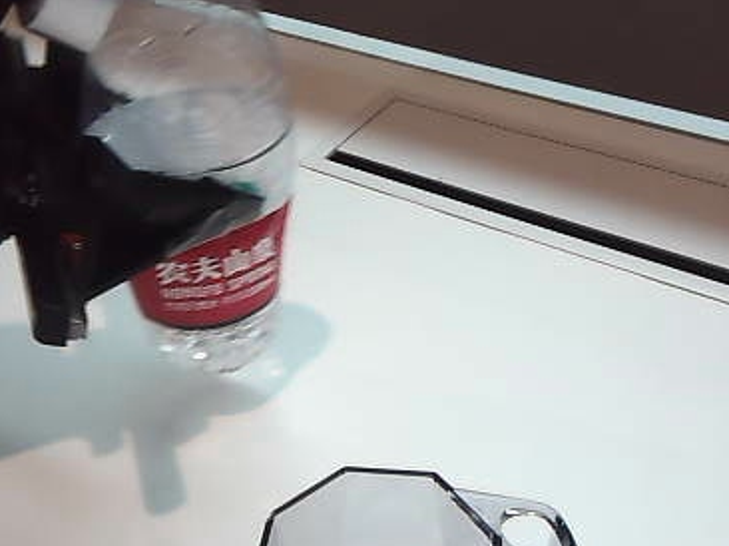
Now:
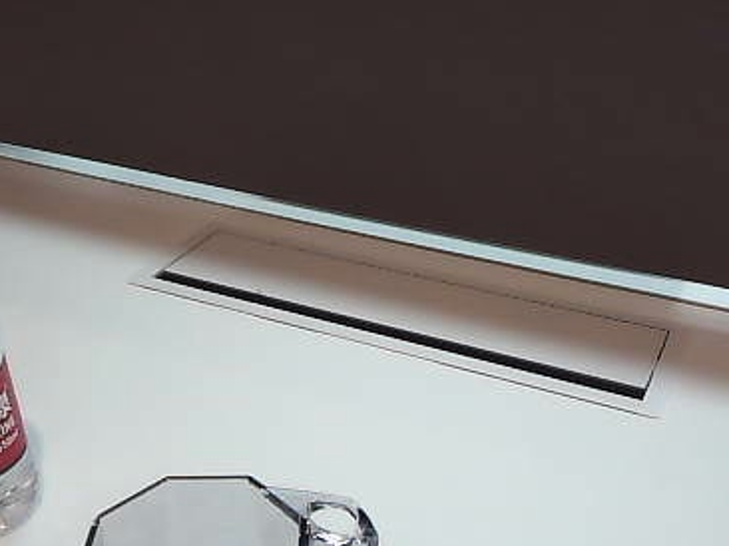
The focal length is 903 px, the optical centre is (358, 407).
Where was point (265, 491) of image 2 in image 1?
[453, 494]
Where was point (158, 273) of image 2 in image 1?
[330, 154]
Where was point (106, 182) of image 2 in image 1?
[280, 35]
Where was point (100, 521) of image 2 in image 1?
[275, 517]
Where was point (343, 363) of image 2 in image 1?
[533, 273]
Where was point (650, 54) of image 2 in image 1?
out of view
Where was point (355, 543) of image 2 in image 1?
out of view
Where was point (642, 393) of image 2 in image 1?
out of view
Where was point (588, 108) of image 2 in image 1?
out of view
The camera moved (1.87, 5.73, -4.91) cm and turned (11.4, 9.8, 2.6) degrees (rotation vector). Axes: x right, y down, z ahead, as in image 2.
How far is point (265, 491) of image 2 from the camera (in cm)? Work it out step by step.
Match in image 1: (453, 494)
Lens distortion: small
With the camera's turn undone = (453, 494) rotated by (-11.4, -9.8, -2.6) degrees = (307, 680)
Shift in y = 680 − 491 = 189 px
Pixels from centre = 680 − 407 = 273 px
Depth = (focal length × move down − pixels from centre × move ahead) / shift = (903 × 5.73 − 273 × (-4.91)) / 189 = (5174.19 − (-1340.43)) / 189 = 6514.62 / 189 = 34.5 cm
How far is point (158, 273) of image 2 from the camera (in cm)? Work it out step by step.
Match in image 1: (330, 154)
Lens distortion: small
With the camera's turn undone = (330, 154) rotated by (-11.4, -9.8, -2.6) degrees = (169, 342)
Shift in y = 342 − 273 = 69 px
Pixels from centre = 342 − 407 = -65 px
Depth = (focal length × move down − pixels from centre × move ahead) / shift = (903 × 5.73 − (-65) × (-4.91)) / 69 = (5174.19 − 319.15) / 69 = 4855.04 / 69 = 70.4 cm
